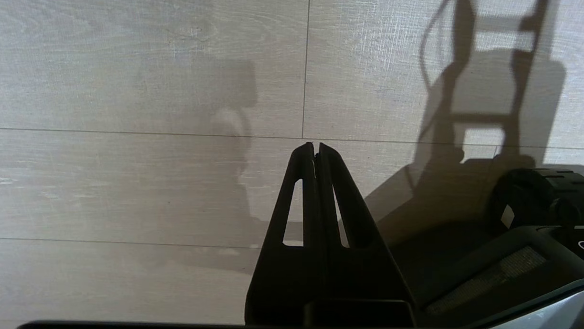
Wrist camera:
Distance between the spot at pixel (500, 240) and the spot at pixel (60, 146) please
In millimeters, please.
About 589 mm apart.
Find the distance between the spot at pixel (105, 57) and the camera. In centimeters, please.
About 41.0 cm from the camera.
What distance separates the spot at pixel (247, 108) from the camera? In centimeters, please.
Roughly 43.6 cm from the viewpoint.
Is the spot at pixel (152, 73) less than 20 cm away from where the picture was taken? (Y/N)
N.
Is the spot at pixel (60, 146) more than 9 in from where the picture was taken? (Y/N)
Y.
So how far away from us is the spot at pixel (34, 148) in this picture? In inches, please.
I'd say 18.3 in.
